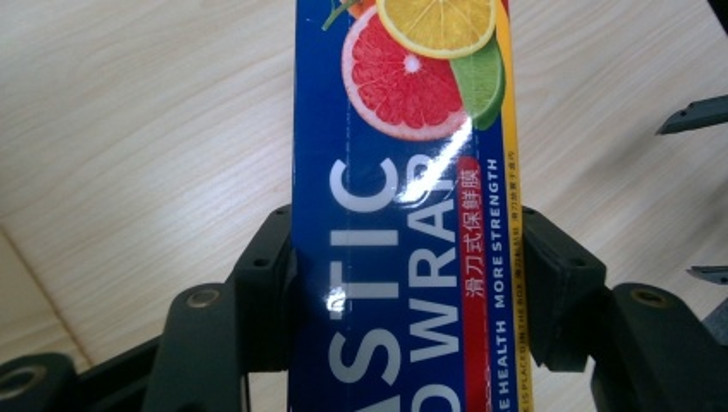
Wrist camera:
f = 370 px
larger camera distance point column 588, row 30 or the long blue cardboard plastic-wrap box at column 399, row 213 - Point column 588, row 30.
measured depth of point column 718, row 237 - 0.324 m.
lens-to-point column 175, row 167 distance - 0.240 m.
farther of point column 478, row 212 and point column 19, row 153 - Point column 19, row 153.
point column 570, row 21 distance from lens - 0.308 m.
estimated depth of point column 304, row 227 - 0.083 m.
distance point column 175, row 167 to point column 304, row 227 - 0.193 m.
